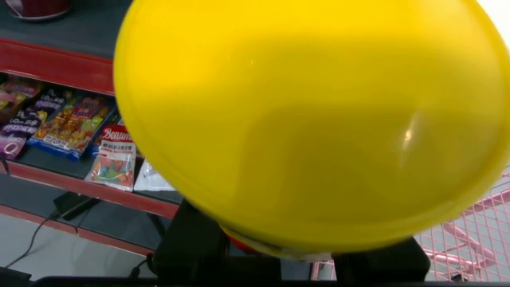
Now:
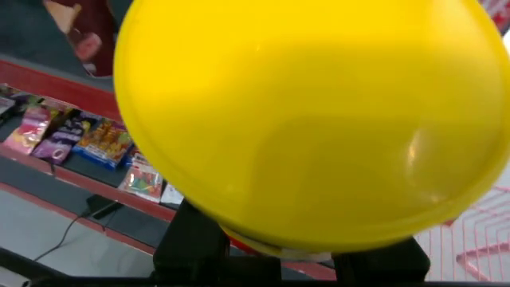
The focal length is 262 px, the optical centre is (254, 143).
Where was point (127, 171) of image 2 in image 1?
[94, 160]
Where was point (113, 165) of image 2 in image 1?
[77, 155]
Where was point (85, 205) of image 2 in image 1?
[53, 205]
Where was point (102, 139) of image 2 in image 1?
[62, 128]
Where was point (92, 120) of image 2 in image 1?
[50, 109]
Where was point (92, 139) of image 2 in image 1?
[51, 129]
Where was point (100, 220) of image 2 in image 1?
[72, 220]
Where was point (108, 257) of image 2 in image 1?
[84, 259]
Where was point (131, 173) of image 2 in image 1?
[99, 162]
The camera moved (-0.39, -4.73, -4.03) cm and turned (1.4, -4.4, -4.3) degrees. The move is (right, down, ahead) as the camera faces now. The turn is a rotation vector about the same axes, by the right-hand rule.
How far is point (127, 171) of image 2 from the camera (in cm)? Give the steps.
In image 1: (94, 160)
Lens distortion: small
With the camera's turn undone = (94, 160) rotated by (-1.4, 4.4, 4.3) degrees = (119, 155)
Shift in y = 155 − 171 = -16 px
Pixels from centre = 155 − 143 = 12 px
Depth = (focal length × move down − pixels from centre × move ahead) ÷ shift = (262 × (-4.73) − 12 × (-4.03)) ÷ (-16) = (-1239.26 − (-48.36)) ÷ (-16) = -1190.9 ÷ (-16) = 74.4 cm
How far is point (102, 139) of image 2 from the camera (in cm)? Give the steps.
In image 1: (62, 128)
Lens distortion: small
With the camera's turn undone = (62, 128) rotated by (-1.4, 4.4, 4.3) degrees = (93, 122)
Shift in y = 122 − 139 = -17 px
Pixels from centre = 122 − 143 = -21 px
Depth = (focal length × move down − pixels from centre × move ahead) ÷ shift = (262 × (-4.73) − (-21) × (-4.03)) ÷ (-17) = (-1239.26 − 84.63) ÷ (-17) = -1323.89 ÷ (-17) = 77.9 cm
